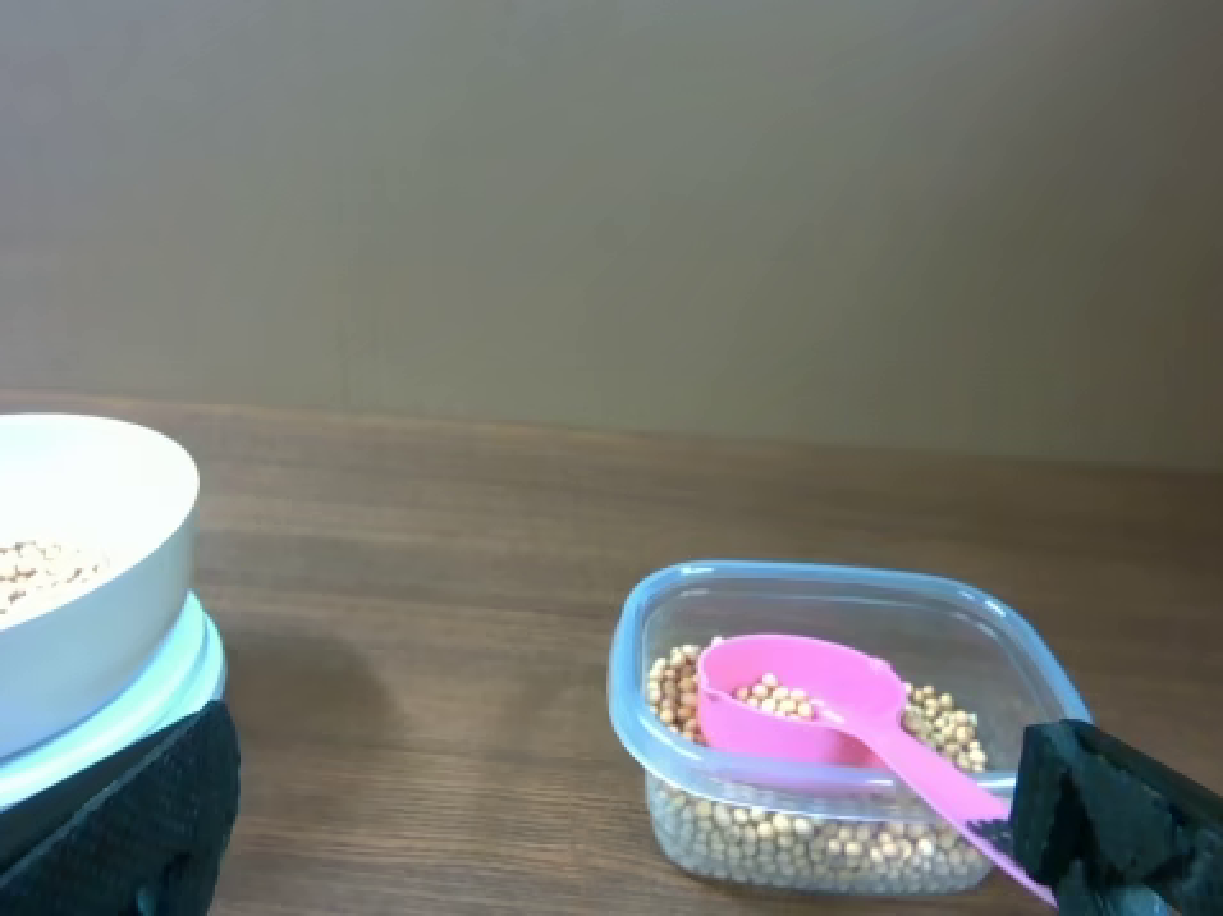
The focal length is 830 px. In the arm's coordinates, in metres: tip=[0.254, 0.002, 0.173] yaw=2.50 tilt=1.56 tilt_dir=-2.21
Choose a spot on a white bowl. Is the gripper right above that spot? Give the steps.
White bowl: pixel (67, 479)
Spot straight below the gripper: below the picture
Error right in the picture ≈ -0.243 m
Error up in the picture ≈ 0.243 m
Picture right, in the arm's axes = (cos(yaw), sin(yaw)) = (cos(2.50), sin(2.50)) = (-0.801, 0.598)
Picture up, in the arm's axes = (-sin(yaw), cos(yaw)) = (-0.598, -0.801)
Move = error right × picture right + error up × picture up = -0.243 × (-0.801, 0.598) + 0.243 × (-0.598, -0.801) = (0.049, -0.340) m
Target = tip + move = (0.254, 0.002) + (0.049, -0.340) = (0.303, -0.338) m
Distance to move = √(0.049² + (-0.340)²) = 0.344 m
Lined up (within 0.02 m)? 0.344 ≥ 0.02, so no
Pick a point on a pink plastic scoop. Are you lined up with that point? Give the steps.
Pink plastic scoop: pixel (850, 735)
Spot straight below the gripper: below the picture
Error right in the picture ≈ 0.072 m
Error up in the picture ≈ 0.126 m
Picture right, in the arm's axes = (cos(yaw), sin(yaw)) = (cos(2.50), sin(2.50)) = (-0.801, 0.598)
Picture up, in the arm's axes = (-sin(yaw), cos(yaw)) = (-0.598, -0.801)
Move = error right × picture right + error up × picture up = 0.072 × (-0.801, 0.598) + 0.126 × (-0.598, -0.801) = (-0.133, -0.058) m
Target = tip + move = (0.254, 0.002) + (-0.133, -0.058) = (0.121, -0.056) m
Distance to move = √((-0.133)² + (-0.058)²) = 0.145 m
Lined up (within 0.02 m)? 0.145 ≥ 0.02, so no
